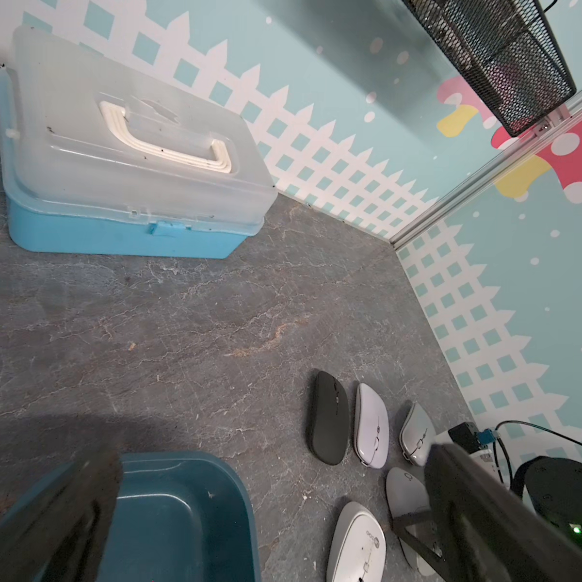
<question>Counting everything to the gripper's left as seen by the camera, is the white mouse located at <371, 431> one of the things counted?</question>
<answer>No.</answer>
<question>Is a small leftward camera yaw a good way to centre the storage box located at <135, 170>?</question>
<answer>Yes.</answer>
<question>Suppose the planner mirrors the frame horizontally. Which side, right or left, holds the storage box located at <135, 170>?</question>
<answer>Right.</answer>
